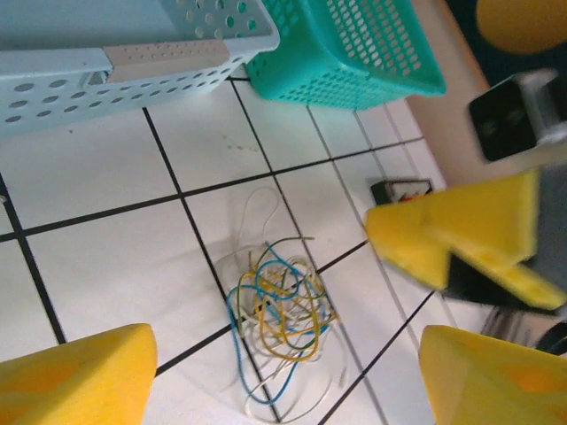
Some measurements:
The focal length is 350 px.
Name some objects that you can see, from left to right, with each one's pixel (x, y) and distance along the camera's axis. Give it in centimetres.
- light blue plastic basket: [61, 62]; 14.2 cm
- tangled colored wire: [283, 307]; 27.4 cm
- teal plastic basket: [288, 14]; 27.3 cm

